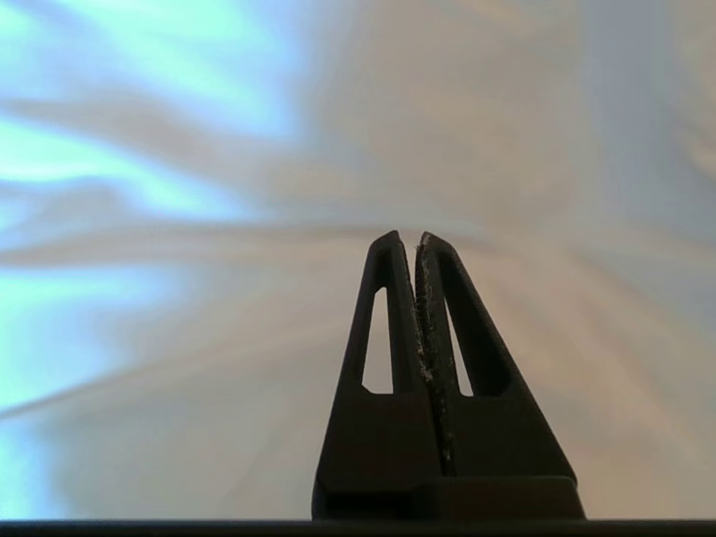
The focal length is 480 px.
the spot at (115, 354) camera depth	23 cm
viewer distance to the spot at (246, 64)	21 cm
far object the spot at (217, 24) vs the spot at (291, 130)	the spot at (217, 24)
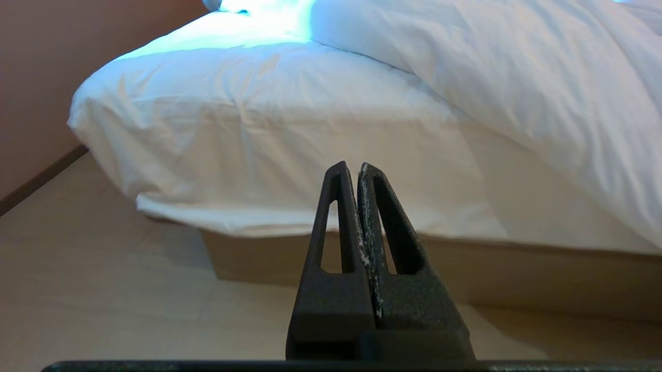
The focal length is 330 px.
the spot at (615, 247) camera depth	56 cm
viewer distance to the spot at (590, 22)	45 cm
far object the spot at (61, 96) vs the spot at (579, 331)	the spot at (61, 96)
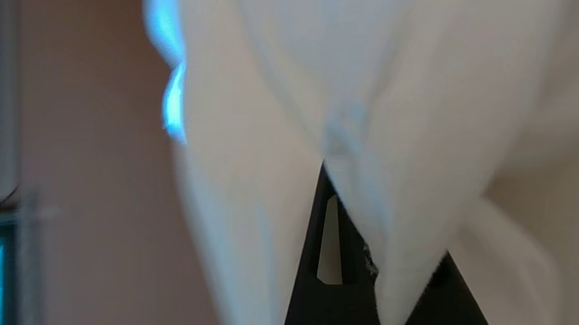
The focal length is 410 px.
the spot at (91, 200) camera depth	151 cm
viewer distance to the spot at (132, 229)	150 cm
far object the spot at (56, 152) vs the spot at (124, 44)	the spot at (124, 44)
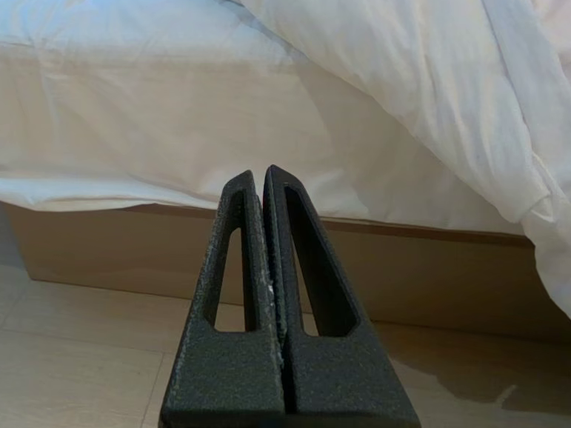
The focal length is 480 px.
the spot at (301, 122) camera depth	64 cm
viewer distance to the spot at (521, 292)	87 cm
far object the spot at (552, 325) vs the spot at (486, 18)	the spot at (552, 325)
